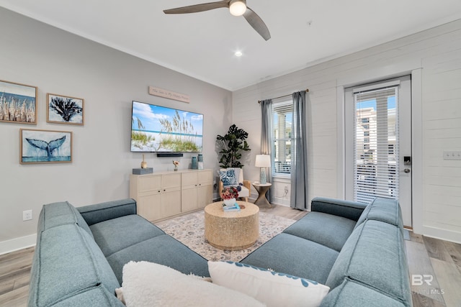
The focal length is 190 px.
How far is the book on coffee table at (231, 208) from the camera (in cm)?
237.6
